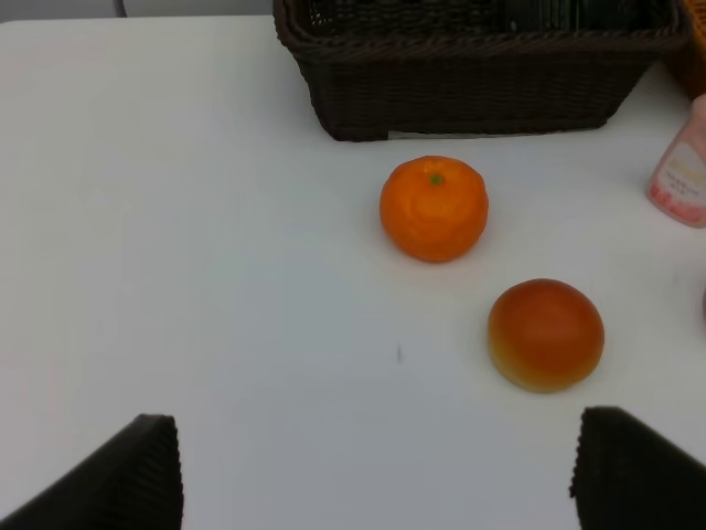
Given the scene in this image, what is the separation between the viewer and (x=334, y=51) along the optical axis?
0.422 meters

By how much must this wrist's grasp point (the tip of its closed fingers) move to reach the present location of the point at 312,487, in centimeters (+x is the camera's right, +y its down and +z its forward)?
(-2.7, 8.2, 22.2)

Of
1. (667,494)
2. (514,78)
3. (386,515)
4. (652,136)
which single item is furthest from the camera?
(652,136)

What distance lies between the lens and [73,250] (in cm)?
43.4

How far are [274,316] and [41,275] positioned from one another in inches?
5.89

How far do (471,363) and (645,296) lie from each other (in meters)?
0.124

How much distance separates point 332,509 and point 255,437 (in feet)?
0.186

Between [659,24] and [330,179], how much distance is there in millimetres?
246

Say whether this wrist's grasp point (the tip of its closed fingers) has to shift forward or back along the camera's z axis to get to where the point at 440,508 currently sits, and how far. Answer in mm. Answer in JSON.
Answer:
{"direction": "forward", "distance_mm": 217}

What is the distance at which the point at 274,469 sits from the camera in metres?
0.351

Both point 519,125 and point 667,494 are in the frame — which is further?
point 519,125

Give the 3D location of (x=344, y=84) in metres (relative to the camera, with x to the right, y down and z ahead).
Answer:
(-0.010, -0.124, 0.451)

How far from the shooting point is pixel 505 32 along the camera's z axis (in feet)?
1.866

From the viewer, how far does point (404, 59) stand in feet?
1.405

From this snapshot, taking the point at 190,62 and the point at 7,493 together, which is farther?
the point at 190,62

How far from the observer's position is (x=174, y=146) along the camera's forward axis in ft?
1.623

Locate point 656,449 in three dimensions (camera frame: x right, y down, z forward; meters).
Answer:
(0.044, 0.027, 0.101)

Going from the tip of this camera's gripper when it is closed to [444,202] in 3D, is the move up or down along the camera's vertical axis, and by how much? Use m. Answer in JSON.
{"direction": "up", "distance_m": 0.071}

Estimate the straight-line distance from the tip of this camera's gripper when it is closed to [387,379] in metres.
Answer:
0.263

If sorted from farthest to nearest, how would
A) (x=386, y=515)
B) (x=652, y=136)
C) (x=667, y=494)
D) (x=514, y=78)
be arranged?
(x=652, y=136) > (x=514, y=78) > (x=386, y=515) > (x=667, y=494)

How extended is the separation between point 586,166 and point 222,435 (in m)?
0.318

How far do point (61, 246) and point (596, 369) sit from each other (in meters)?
0.340

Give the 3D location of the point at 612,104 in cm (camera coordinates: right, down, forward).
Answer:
(18.2, -11.8, 48.4)

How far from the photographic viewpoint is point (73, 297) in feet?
1.354

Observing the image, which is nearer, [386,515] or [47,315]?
[386,515]

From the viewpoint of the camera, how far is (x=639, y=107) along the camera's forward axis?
20.96 inches

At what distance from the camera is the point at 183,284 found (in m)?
0.421
